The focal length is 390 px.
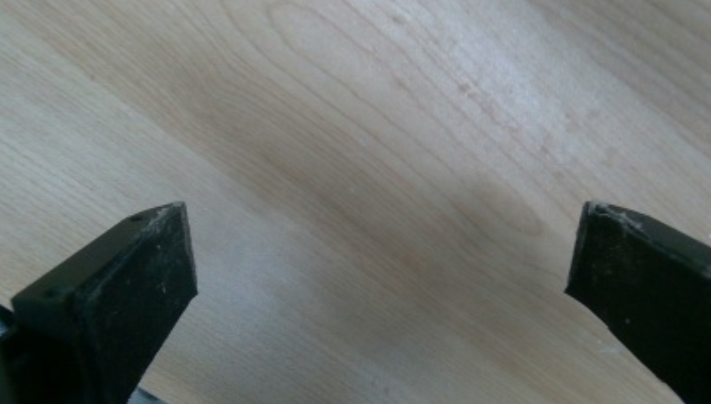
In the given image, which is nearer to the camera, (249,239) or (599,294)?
(599,294)

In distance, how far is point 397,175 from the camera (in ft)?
0.382

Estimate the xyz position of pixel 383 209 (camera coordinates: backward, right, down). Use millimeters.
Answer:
(-119, 8, 2)

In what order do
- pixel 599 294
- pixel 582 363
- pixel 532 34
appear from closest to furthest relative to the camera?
pixel 599 294
pixel 532 34
pixel 582 363

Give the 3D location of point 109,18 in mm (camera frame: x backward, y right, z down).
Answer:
(-109, -69, -52)

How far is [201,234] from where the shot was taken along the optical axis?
4.78 inches

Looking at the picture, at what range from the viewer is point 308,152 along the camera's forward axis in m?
0.116

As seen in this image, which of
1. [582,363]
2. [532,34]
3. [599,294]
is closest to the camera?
[599,294]

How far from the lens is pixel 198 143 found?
11.5 centimetres

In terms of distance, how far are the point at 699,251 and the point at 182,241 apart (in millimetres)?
98

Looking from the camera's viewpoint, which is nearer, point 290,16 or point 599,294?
point 599,294

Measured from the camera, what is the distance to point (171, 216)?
8.0 cm

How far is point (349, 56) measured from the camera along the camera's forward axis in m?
0.110

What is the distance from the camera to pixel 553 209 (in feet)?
0.387

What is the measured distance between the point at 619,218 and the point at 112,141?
13.3 centimetres

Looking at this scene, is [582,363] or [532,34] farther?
[582,363]

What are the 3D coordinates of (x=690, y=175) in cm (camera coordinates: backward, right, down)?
(-11.5, 10.2, -0.8)

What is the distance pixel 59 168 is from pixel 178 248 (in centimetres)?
6.6

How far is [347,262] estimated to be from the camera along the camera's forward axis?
4.82 inches

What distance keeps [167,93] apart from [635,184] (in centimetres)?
14.3

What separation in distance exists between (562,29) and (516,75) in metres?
0.017

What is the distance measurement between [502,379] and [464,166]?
7.5cm

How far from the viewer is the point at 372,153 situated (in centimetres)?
11.5
